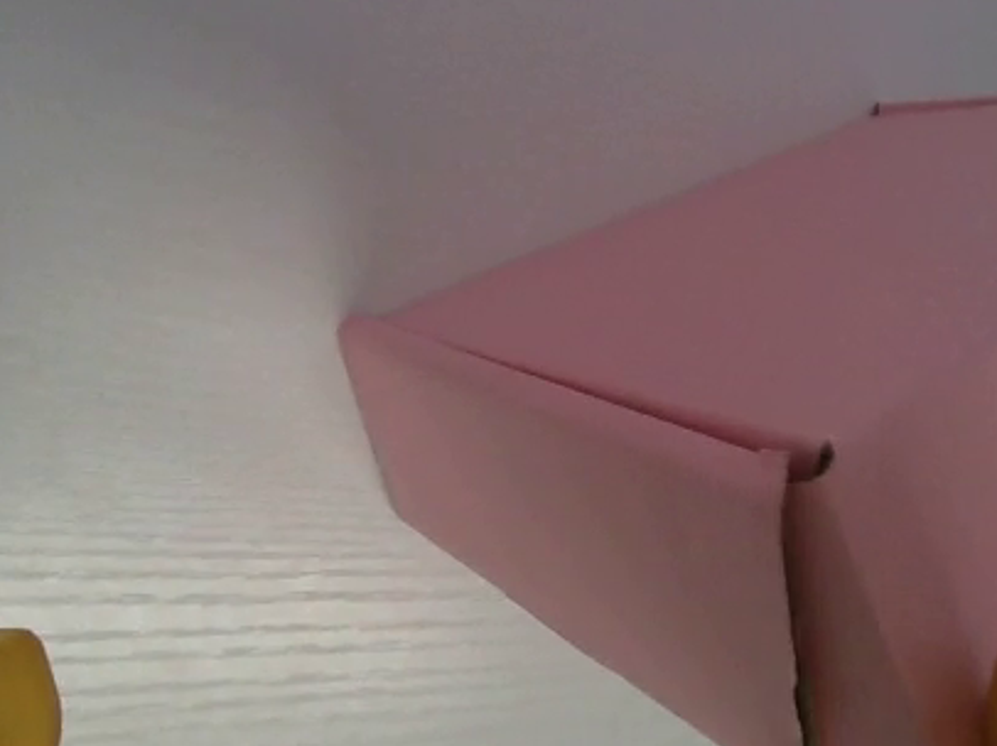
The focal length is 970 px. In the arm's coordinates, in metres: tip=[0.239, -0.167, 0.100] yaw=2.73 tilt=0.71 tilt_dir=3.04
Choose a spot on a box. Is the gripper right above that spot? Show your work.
Box: at (919, 428)
Going straight down, the gripper lands at: (202, 434)
Gap right in the picture ≈ 0.030 m
Gap up in the picture ≈ 0.025 m
Picture right, in the arm's axes = (cos(yaw), sin(yaw)) = (cos(2.73), sin(2.73)) = (-0.916, 0.400)
Picture up, in the arm's axes = (-sin(yaw), cos(yaw)) = (-0.400, -0.916)
Move = gap right · picture right + gap up · picture up = 0.030 · (-0.916, 0.400) + 0.025 · (-0.400, -0.916) = (-0.037, -0.011) m
New position = tip + move = (0.239, -0.167) + (-0.037, -0.011) = (0.202, -0.178) m
Distance to move = √((-0.037)² + (-0.011)²) = 0.039 m
Lined up (within 0.02 m)? 0.039 ≥ 0.02, so no
